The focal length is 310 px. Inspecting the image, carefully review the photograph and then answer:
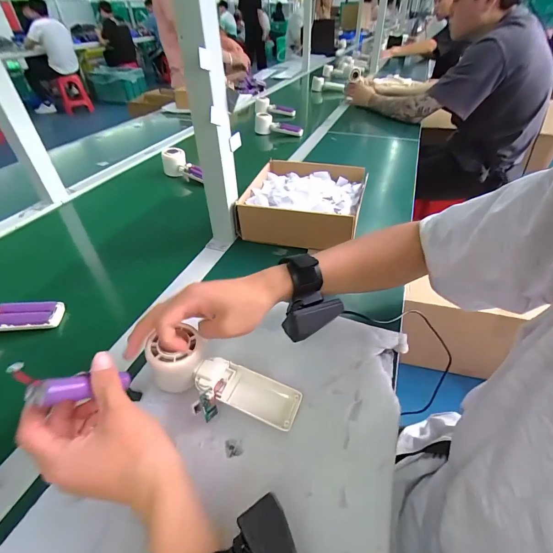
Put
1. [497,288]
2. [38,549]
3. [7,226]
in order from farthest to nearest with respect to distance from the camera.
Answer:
[7,226] > [497,288] > [38,549]

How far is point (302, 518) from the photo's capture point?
0.826 ft

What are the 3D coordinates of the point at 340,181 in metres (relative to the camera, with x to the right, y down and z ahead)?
(0.129, -0.193, 0.631)

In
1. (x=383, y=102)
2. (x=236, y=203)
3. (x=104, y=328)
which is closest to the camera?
(x=236, y=203)

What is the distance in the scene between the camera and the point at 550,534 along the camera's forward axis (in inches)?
7.40

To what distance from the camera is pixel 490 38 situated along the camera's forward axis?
3.216 feet

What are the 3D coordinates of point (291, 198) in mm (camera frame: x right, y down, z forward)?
(27, -135, 541)

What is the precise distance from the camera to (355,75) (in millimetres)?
1339

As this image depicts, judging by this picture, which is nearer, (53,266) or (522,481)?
(522,481)

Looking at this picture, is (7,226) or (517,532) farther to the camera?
(7,226)

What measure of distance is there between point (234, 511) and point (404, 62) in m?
2.925

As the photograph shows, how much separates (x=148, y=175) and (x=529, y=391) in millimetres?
841

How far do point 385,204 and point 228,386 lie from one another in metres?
0.995

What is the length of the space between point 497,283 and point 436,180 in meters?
1.206

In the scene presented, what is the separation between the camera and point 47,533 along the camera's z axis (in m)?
0.246

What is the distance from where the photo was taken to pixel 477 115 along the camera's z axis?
1.108 m

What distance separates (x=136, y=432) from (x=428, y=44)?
113.29 inches

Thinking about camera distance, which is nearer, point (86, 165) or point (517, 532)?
point (517, 532)

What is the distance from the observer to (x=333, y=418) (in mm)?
313

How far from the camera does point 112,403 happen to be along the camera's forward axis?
0.239m

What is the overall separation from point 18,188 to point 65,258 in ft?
0.617

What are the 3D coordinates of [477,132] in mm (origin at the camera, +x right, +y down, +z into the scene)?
(746, -533, 1162)

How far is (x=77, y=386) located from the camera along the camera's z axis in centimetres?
24.5
